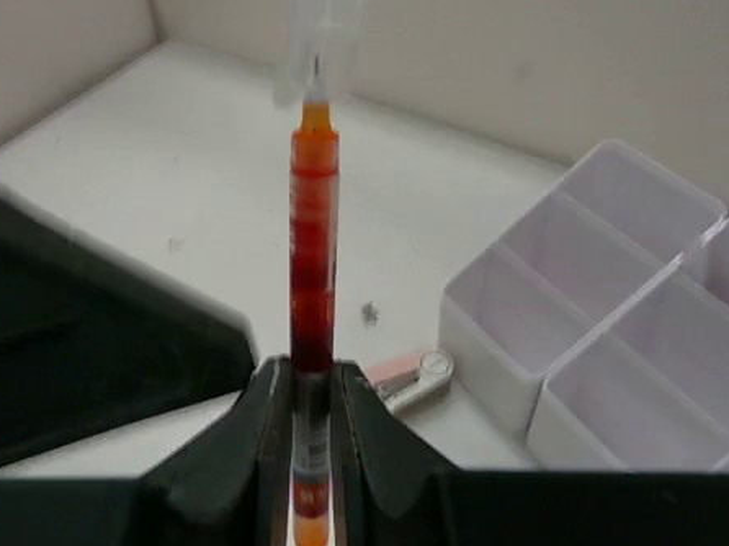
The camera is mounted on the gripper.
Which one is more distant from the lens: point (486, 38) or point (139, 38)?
Point (139, 38).

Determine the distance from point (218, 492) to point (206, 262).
52.0 cm.

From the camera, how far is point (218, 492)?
7.2 cm.

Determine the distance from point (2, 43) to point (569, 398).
68.6 cm.

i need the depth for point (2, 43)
68.7 cm.

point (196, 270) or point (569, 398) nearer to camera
Point (569, 398).

